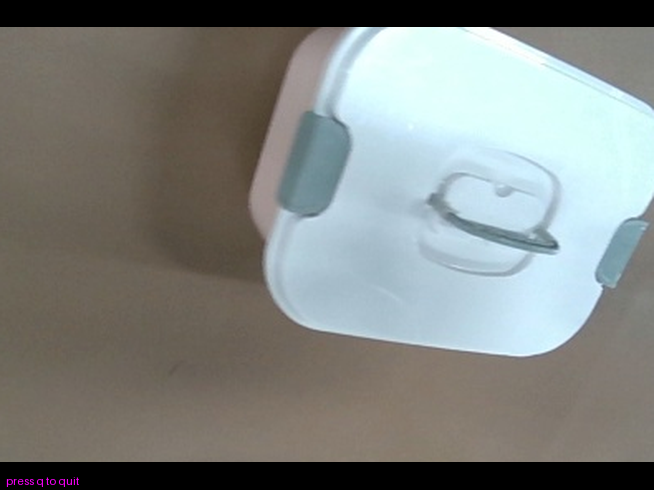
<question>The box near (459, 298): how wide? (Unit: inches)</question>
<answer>13.1 inches.</answer>
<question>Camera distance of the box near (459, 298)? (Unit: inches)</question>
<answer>20.6 inches.</answer>
